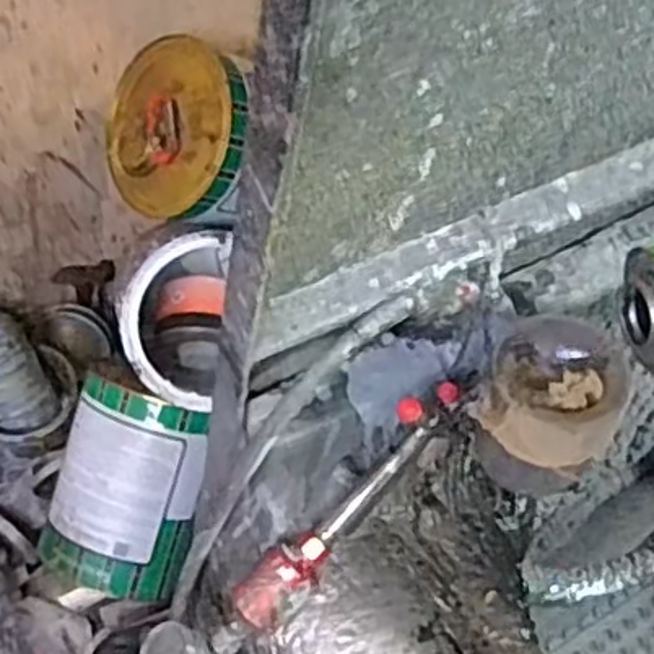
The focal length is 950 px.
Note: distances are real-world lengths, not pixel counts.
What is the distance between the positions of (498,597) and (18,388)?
2.051ft

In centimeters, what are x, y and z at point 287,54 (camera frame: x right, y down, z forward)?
(-1.3, -8.8, 31.4)

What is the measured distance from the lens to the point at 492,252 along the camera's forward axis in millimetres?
522

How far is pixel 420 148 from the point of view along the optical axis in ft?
1.468

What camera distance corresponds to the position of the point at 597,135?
1.793 feet

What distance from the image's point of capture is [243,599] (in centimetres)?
52.2

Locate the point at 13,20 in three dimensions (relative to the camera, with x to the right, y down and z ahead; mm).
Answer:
(-264, -255, 802)

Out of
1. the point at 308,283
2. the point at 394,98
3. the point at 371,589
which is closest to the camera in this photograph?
the point at 394,98

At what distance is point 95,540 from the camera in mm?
907

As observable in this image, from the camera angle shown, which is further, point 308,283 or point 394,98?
point 308,283

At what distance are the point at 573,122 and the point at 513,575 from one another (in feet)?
0.965

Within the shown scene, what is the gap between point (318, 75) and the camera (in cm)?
36.5

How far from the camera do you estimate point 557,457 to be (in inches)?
18.86

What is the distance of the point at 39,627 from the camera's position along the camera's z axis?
99.9cm

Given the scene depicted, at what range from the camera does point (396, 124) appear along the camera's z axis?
1.385 ft

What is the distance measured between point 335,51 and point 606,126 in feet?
0.779

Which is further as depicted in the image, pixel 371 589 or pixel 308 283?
pixel 371 589

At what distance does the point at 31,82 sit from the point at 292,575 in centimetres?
54.9

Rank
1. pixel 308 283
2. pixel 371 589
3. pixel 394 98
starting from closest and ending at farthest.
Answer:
1. pixel 394 98
2. pixel 308 283
3. pixel 371 589

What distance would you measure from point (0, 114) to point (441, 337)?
516mm

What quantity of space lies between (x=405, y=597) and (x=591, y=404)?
166 mm

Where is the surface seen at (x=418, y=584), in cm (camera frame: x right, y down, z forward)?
(5.5, 15.7, 56.7)
